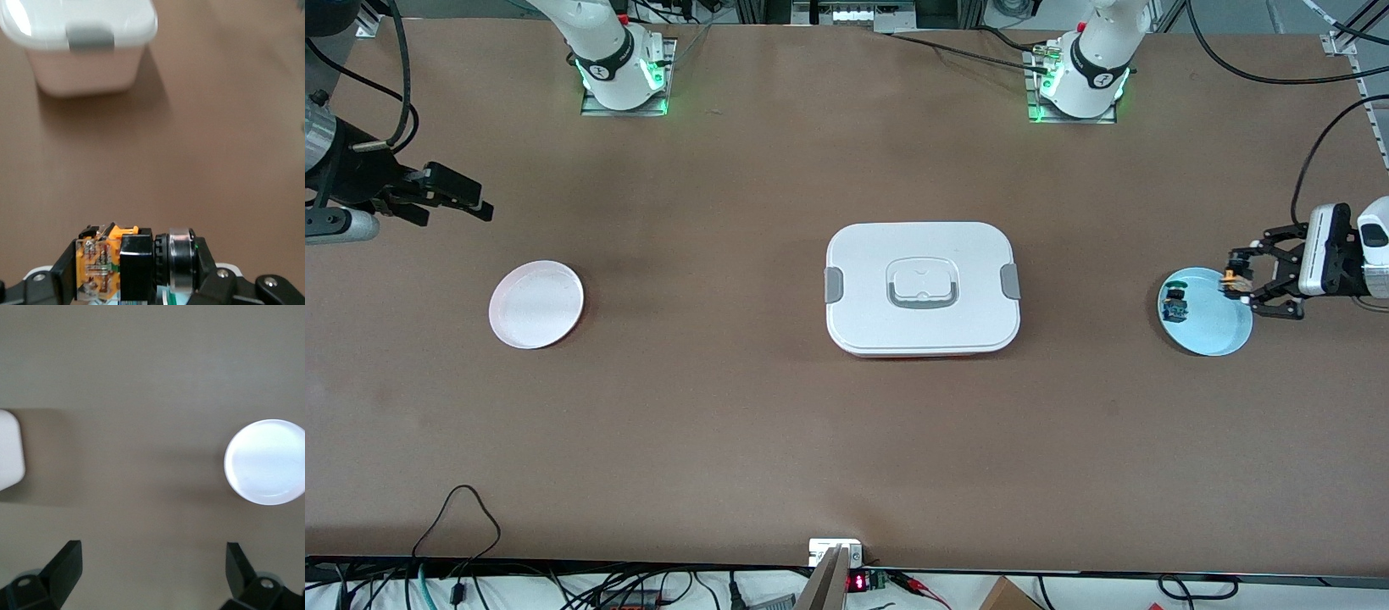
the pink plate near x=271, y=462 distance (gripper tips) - 427 millimetres
